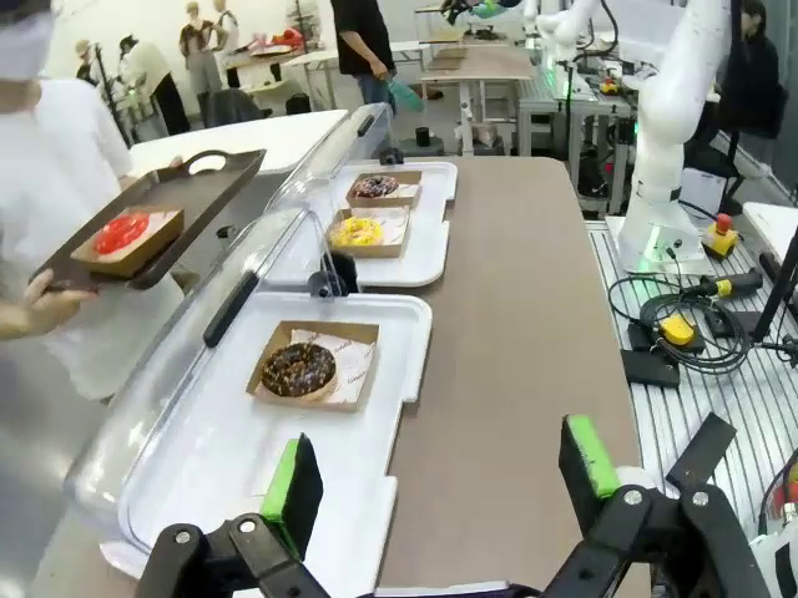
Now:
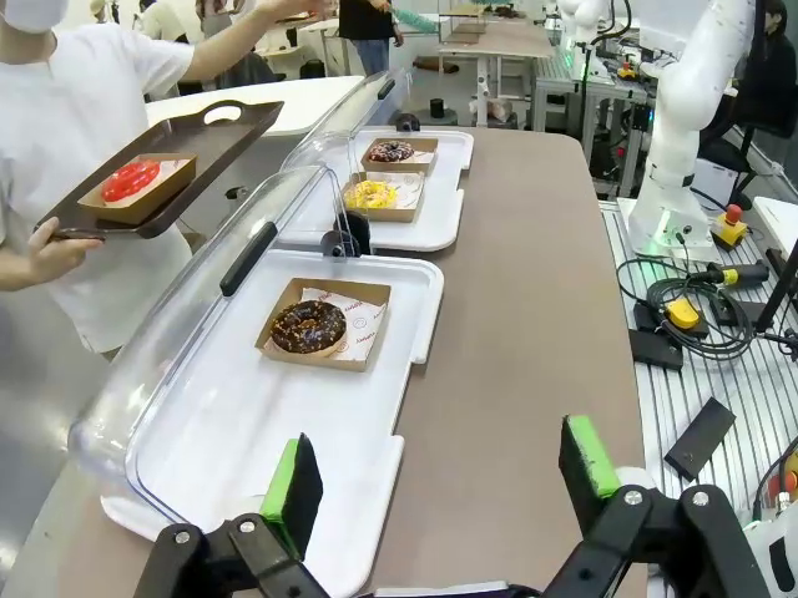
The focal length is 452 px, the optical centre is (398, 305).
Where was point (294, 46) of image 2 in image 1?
[279, 81]
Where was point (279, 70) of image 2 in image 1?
[265, 105]
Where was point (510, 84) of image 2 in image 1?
[495, 106]
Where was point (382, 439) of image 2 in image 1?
[375, 479]
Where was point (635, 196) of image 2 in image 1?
[624, 212]
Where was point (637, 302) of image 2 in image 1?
[631, 321]
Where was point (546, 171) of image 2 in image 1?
[532, 196]
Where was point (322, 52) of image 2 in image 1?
[306, 86]
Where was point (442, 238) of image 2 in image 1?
[429, 272]
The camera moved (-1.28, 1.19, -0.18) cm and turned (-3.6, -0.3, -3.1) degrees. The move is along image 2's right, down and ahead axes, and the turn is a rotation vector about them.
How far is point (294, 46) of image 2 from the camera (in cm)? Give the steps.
Same point in image 1: (279, 81)
Lens distortion: too large to triangulate
Depth by eye: about 388.1 cm
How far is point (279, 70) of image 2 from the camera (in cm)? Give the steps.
Same point in image 1: (265, 105)
Lens distortion: too large to triangulate
Depth by eye: about 406.1 cm
